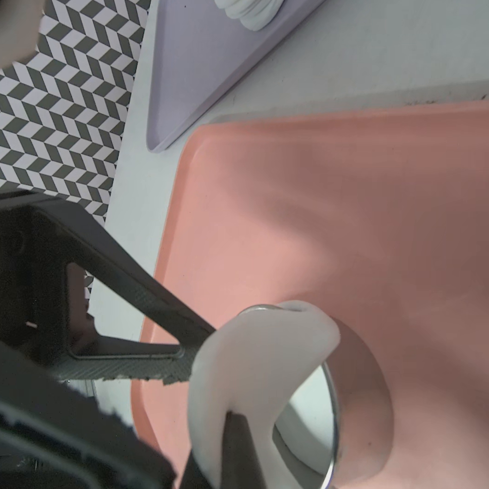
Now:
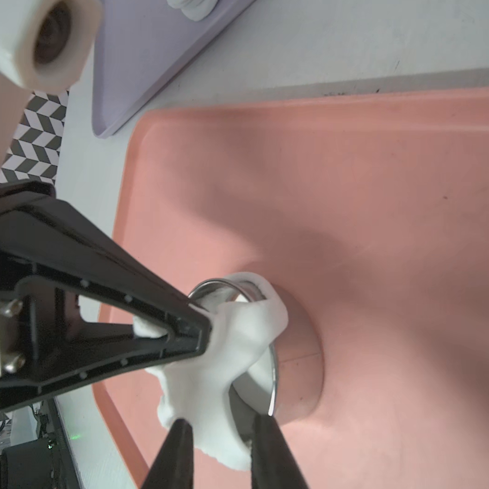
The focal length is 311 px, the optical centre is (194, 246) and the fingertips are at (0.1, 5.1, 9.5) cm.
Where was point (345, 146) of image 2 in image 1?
[438, 166]
